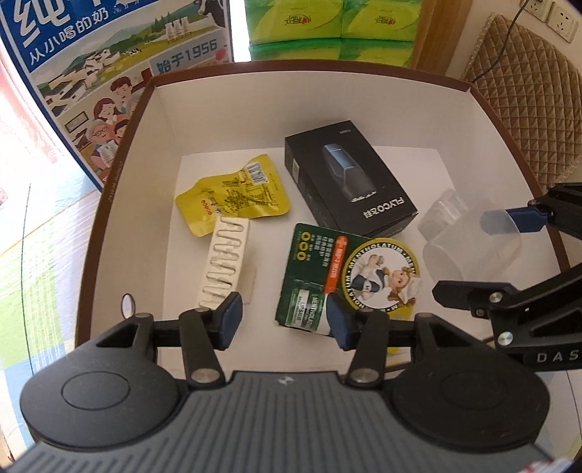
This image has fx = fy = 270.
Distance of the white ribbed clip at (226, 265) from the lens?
7.9 inches
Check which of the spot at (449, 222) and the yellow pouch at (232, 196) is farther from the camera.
The yellow pouch at (232, 196)
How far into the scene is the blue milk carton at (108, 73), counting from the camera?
7.3 inches
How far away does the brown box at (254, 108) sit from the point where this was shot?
10.1 inches
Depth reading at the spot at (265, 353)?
8.4 inches
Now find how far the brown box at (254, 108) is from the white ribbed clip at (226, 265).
6.3 inches
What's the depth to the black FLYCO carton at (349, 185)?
9.2 inches
